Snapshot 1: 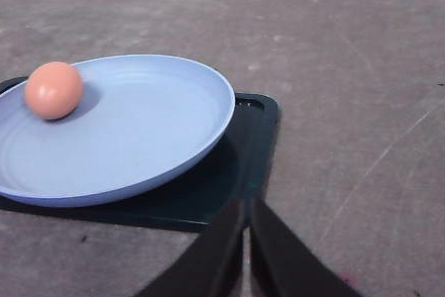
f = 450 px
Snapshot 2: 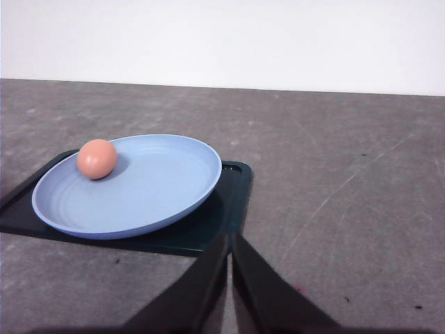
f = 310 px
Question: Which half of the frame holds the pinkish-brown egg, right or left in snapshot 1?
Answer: left

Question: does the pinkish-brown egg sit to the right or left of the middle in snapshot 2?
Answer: left

